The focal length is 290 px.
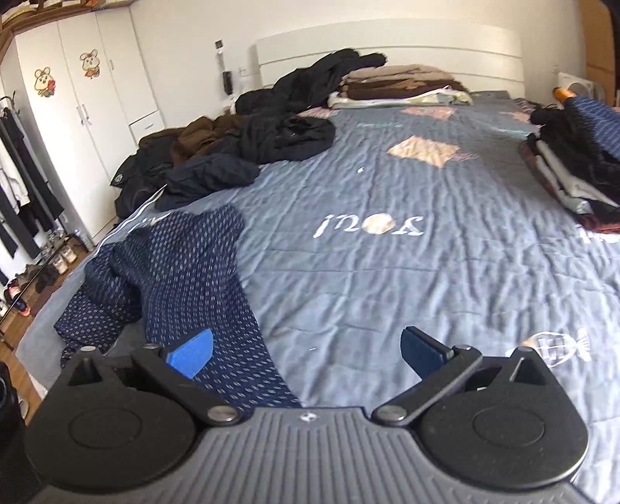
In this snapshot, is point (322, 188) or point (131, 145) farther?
point (131, 145)

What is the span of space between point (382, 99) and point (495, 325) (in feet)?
4.07

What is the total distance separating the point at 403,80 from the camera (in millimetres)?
1148

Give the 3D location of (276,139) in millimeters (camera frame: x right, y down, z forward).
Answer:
(-93, -377, 835)

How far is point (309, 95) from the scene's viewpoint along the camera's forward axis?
4.199 feet

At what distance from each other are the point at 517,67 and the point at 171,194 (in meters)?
1.96

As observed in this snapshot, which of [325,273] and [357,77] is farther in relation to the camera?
[357,77]

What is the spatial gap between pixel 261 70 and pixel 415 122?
122.1 centimetres

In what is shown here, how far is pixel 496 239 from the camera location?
1.423 ft

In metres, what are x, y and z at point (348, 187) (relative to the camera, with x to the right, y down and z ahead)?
(0.098, -0.175, 0.663)

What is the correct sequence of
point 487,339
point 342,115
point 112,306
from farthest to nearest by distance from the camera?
1. point 342,115
2. point 112,306
3. point 487,339

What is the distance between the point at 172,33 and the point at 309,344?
2.53 metres

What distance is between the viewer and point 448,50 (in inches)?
47.13

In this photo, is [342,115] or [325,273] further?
[342,115]

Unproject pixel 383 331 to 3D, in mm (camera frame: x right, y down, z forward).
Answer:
(100, 90, 360)

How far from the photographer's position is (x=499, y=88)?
1.22 metres

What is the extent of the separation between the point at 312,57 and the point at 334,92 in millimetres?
490

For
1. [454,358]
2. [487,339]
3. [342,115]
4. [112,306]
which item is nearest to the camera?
[454,358]

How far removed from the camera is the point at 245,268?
0.51 metres

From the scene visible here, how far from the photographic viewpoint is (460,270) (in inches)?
16.02

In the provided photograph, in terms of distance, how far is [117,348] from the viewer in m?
0.41

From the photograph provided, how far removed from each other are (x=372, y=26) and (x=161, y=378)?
74.63 inches

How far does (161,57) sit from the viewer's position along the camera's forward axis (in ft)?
5.73
